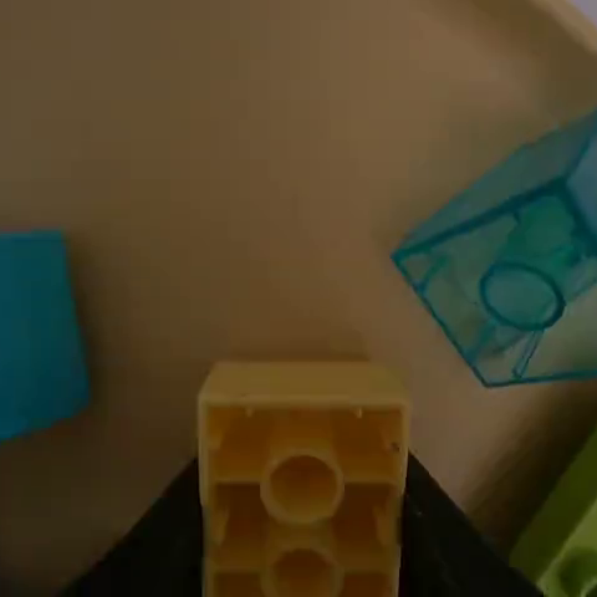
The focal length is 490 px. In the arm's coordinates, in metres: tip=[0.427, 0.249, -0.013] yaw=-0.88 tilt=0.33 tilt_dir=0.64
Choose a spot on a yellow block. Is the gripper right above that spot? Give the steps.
Yellow block: pixel (302, 478)
Where the gripper would land: (302, 479)
Gap right in the picture ≈ -0.001 m
Gap up in the picture ≈ 0.010 m
Picture right, in the arm's axes = (cos(yaw), sin(yaw)) = (cos(-0.88), sin(-0.88)) = (0.637, -0.771)
Picture up, in the arm's axes = (-sin(yaw), cos(yaw)) = (0.771, 0.637)
Move = gap right × picture right + gap up × picture up = -0.001 × (0.637, -0.771) + 0.010 × (0.771, 0.637) = (0.007, 0.007) m
Goal = tip + move = (0.427, 0.249) + (0.007, 0.007) = (0.434, 0.256) m
Distance to move = √(0.007² + 0.007²) = 0.010 m
Lined up (within 0.02 m)? 0.010 < 0.02, so yes
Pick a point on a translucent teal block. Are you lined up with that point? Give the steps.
Translucent teal block: pixel (551, 266)
Where the gripper would land: (302, 479)
Gap right in the picture ≈ 0.039 m
Gap up in the picture ≈ 0.041 m
Picture right, in the arm's axes = (cos(yaw), sin(yaw)) = (cos(-0.88), sin(-0.88)) = (0.637, -0.771)
Picture up, in the arm's axes = (-sin(yaw), cos(yaw)) = (0.771, 0.637)
Move = gap right × picture right + gap up × picture up = 0.039 × (0.637, -0.771) + 0.041 × (0.771, 0.637) = (0.056, -0.004) m
Goal = tip + move = (0.427, 0.249) + (0.056, -0.004) = (0.483, 0.245) m
Distance to move = √(0.056² + (-0.004)²) = 0.056 m
Lined up (within 0.02 m)? 0.056 ≥ 0.02, so no
